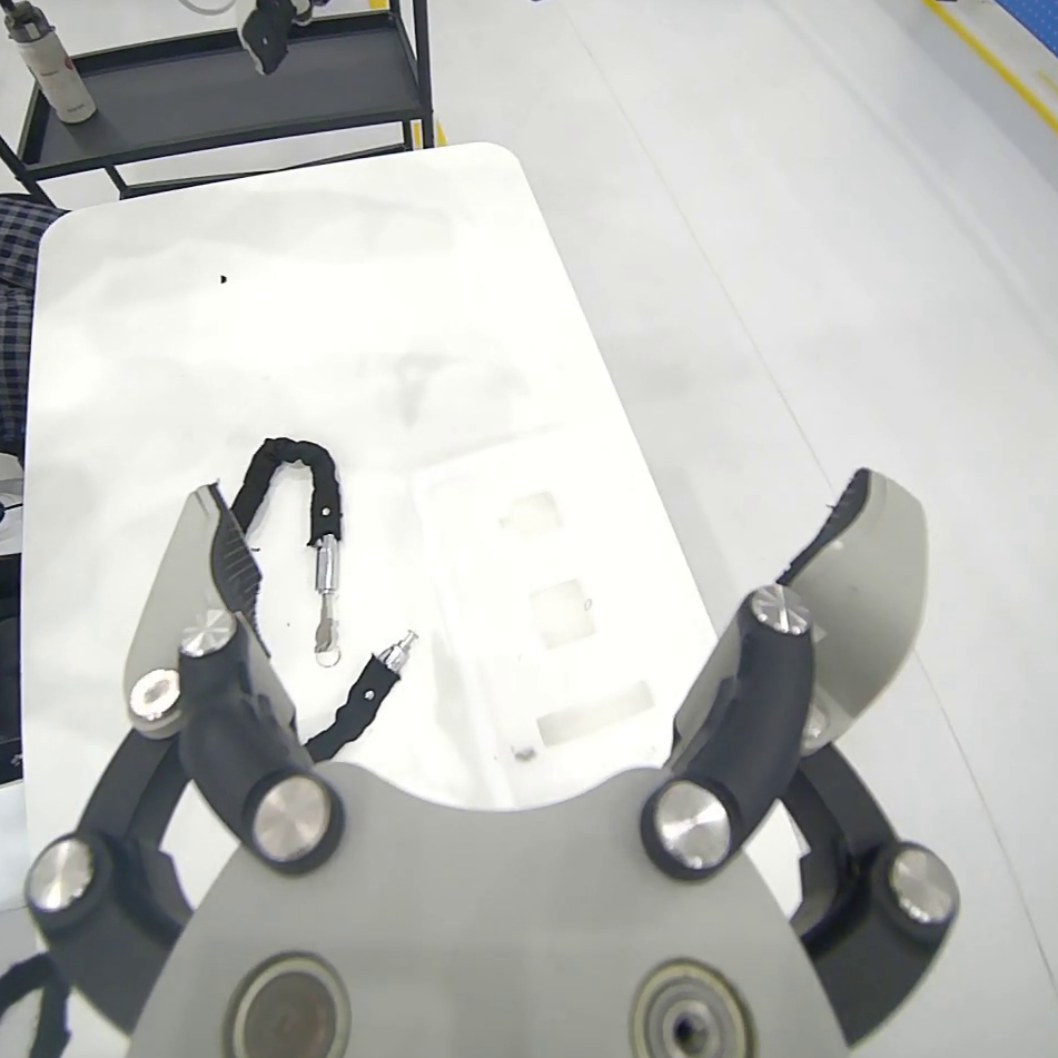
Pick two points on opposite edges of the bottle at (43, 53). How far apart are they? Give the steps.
Actual size ≈ 20.4 cm
Edges: (14, 2), (82, 122)
Size in the image = √((82 − 14)² + (122 − 2)²) = 138 px
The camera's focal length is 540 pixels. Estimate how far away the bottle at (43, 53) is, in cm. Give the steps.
Distance from the camera = focal length × actual size / size in the image = 540 × 20.4 / 138 = 79.8 cm
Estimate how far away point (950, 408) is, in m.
1.31
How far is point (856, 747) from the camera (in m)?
0.99
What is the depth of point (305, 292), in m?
0.60
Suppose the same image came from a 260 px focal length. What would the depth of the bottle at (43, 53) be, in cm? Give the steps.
Distance from the camera = focal length × actual size / size in the image = 260 × 20.4 / 138 = 38.4 cm
